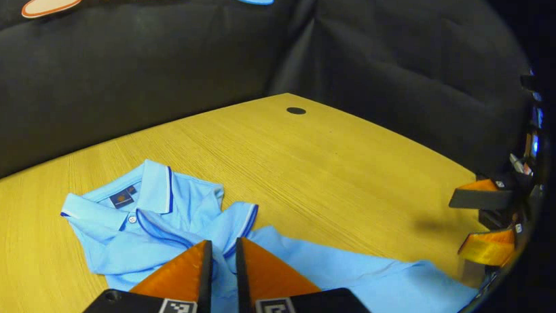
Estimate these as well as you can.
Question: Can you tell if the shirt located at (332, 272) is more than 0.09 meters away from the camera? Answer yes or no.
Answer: yes

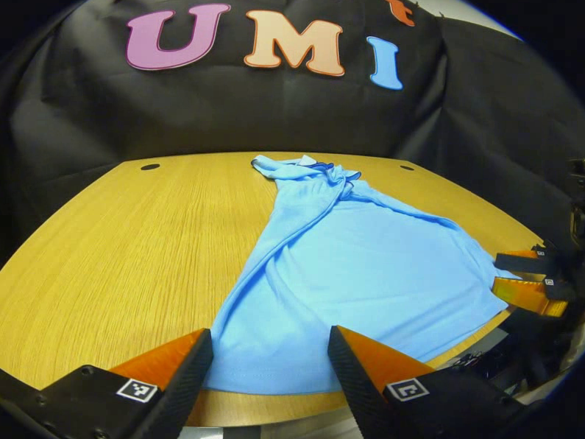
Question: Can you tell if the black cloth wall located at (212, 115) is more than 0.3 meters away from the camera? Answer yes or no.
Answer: yes

